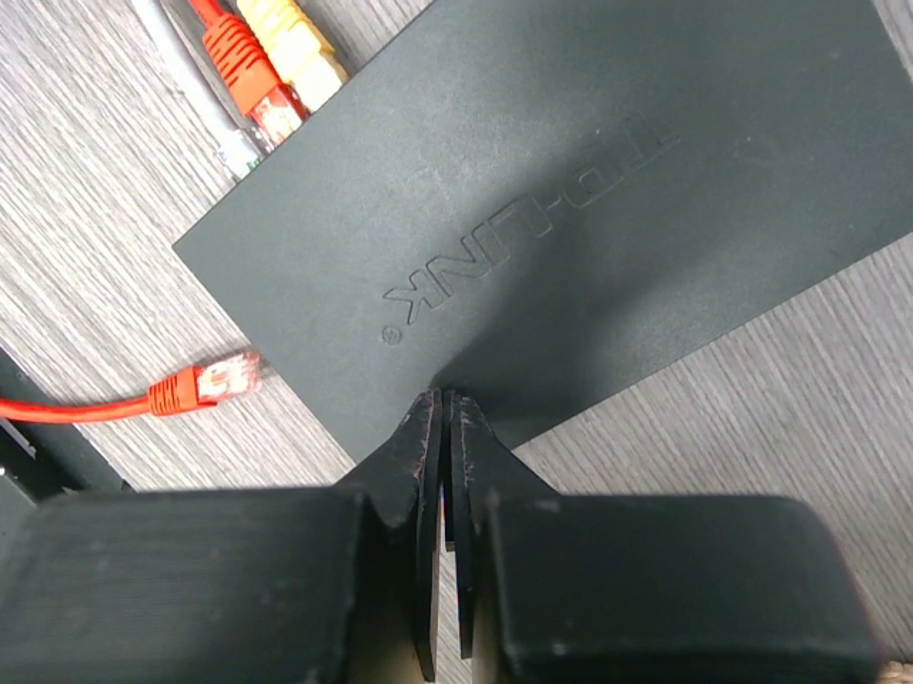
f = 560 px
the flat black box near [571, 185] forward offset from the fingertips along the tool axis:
28 mm
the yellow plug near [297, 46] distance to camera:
135 mm
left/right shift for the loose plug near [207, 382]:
79 mm left
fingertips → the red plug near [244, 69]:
101 mm
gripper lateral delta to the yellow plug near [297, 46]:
37 mm left
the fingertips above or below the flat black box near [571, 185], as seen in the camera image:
below
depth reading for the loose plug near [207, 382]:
181 mm
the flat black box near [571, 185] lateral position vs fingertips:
29 mm right
